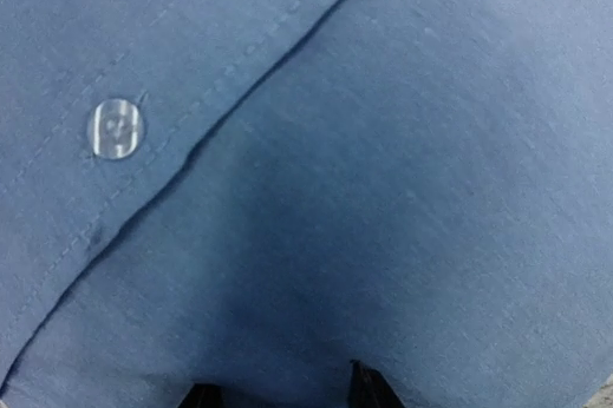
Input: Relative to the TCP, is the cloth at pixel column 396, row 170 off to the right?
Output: Yes
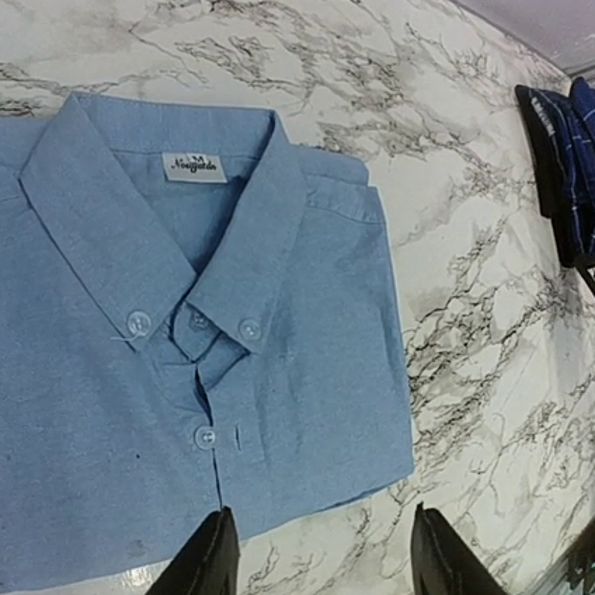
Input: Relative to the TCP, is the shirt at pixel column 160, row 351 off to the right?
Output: No
